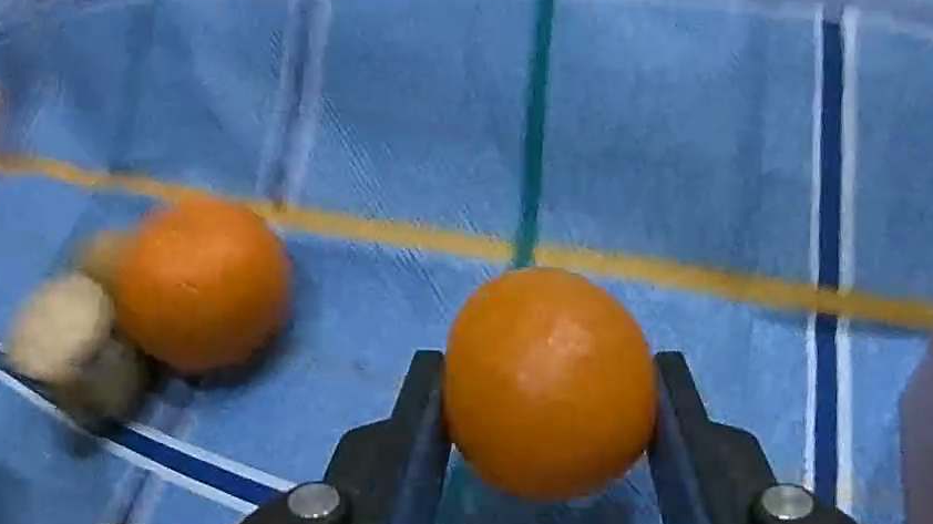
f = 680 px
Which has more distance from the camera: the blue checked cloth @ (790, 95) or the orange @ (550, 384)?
blue checked cloth
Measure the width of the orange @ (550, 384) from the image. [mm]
33
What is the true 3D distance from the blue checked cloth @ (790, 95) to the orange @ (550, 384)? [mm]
107
